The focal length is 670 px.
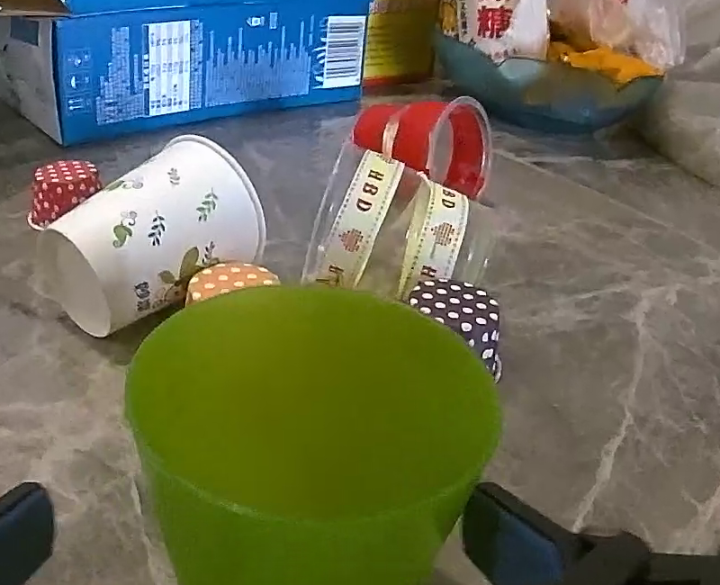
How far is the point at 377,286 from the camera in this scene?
285 millimetres

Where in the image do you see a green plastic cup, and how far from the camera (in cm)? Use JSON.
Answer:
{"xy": [311, 463], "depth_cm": 15.6}

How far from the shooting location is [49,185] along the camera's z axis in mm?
338

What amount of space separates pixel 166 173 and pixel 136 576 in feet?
0.54

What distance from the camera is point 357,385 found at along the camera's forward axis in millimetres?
153

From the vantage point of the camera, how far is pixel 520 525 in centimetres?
11.6

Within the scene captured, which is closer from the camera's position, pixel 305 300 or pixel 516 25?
pixel 305 300

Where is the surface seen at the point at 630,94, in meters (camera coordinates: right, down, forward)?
(0.257, -0.185, 0.575)

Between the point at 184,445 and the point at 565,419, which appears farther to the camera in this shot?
the point at 565,419

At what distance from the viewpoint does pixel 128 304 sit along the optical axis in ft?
0.82

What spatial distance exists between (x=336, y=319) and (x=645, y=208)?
411 mm

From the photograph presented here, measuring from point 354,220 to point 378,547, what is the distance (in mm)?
186

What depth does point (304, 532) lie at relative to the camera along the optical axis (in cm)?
9.8

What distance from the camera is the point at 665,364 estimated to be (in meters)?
0.30

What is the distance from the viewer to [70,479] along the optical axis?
0.20 metres

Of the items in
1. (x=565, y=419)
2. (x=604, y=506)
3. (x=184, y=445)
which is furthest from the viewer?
(x=565, y=419)

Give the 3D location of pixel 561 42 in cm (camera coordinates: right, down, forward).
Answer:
(22.1, -26.6, 66.3)

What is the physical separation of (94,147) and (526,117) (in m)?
0.39
